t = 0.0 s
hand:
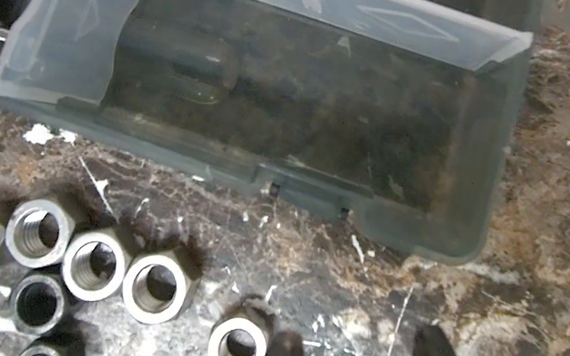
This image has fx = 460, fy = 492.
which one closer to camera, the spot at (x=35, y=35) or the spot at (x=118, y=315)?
The spot at (x=35, y=35)
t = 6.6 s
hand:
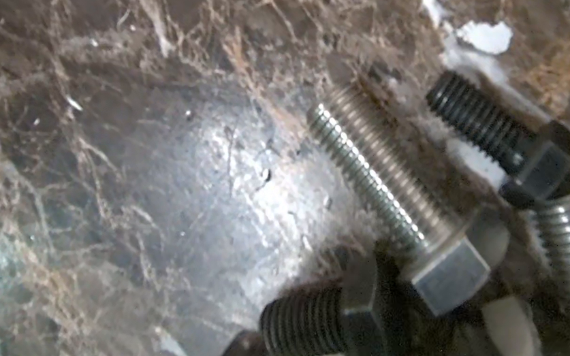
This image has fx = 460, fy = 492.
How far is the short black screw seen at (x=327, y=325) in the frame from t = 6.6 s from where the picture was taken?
Approximately 4.4 inches
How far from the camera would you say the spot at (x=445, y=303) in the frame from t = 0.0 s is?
Approximately 7.3 inches
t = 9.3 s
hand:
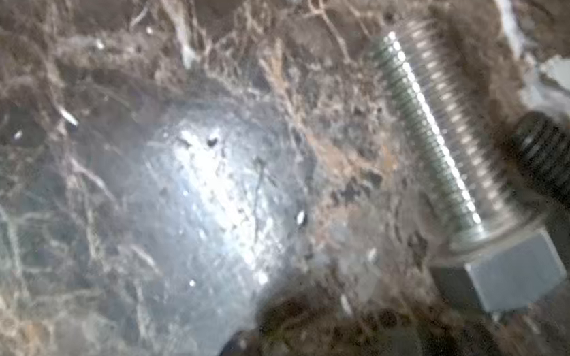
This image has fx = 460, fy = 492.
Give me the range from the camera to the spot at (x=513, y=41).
Approximately 3.4 inches
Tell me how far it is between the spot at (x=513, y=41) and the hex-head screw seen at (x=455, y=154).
Approximately 1.1 inches
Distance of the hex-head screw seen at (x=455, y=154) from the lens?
Approximately 3.1 inches
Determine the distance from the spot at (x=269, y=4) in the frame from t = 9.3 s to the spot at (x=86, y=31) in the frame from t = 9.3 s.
Approximately 1.7 inches
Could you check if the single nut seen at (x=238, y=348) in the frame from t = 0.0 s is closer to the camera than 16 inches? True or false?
True
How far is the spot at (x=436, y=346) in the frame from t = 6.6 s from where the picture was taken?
Approximately 4.5 inches
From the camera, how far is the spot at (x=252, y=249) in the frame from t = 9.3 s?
Approximately 4.2 inches
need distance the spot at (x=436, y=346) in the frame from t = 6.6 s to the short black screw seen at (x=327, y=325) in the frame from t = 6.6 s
Approximately 1.1 inches
